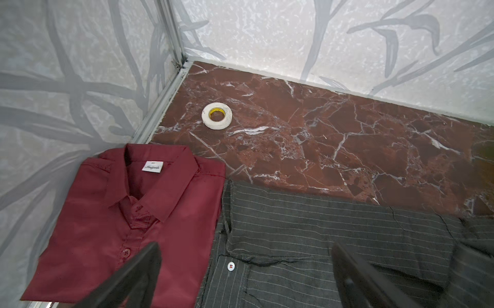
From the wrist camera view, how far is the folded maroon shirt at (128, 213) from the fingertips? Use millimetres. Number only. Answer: 293
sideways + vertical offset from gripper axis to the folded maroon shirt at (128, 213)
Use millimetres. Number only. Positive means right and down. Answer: (-202, 134)
